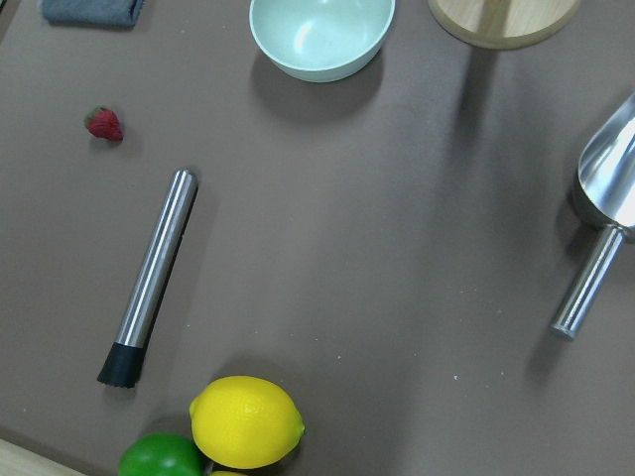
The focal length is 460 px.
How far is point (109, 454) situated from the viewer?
0.404 m

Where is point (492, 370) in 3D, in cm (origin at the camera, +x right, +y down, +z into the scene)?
(14.1, 10.9, 37.3)

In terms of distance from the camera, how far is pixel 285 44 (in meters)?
0.460

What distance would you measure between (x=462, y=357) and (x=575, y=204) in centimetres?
15.8

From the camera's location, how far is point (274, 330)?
408 millimetres

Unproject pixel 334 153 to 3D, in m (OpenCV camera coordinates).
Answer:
(0.016, -0.080, 0.441)

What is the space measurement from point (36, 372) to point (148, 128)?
0.262m

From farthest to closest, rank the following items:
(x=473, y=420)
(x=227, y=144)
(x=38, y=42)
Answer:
(x=38, y=42)
(x=227, y=144)
(x=473, y=420)

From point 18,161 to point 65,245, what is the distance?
12.1 cm

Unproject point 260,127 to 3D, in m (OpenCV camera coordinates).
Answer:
(-0.058, -0.109, 0.460)

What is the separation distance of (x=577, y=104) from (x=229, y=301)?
36.4 cm

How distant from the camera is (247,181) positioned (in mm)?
447

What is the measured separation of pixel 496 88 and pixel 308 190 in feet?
0.660

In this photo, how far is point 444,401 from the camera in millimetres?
373

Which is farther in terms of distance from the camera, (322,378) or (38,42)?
(38,42)

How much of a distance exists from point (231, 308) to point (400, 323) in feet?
0.498

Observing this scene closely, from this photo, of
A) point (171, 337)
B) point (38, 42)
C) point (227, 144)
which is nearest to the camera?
point (171, 337)

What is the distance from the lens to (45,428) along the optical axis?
0.419 metres

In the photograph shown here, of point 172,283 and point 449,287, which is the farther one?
point 172,283

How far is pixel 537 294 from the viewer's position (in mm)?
382

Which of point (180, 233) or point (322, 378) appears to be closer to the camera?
point (322, 378)

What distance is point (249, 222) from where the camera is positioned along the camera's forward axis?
437 mm

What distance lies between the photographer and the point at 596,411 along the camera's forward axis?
35.4cm
